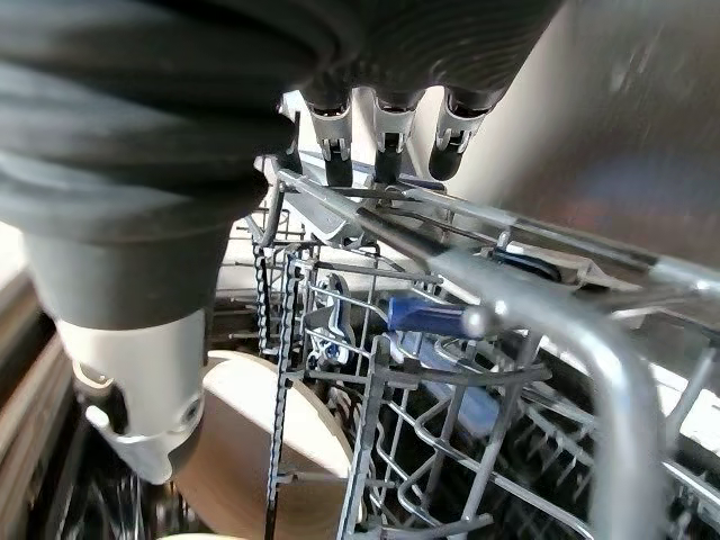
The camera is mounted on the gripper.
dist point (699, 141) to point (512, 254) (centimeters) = 14.6
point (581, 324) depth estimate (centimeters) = 4.9
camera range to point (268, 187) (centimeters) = 7.4
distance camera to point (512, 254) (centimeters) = 13.0
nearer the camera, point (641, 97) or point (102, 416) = point (102, 416)
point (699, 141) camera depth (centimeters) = 18.0
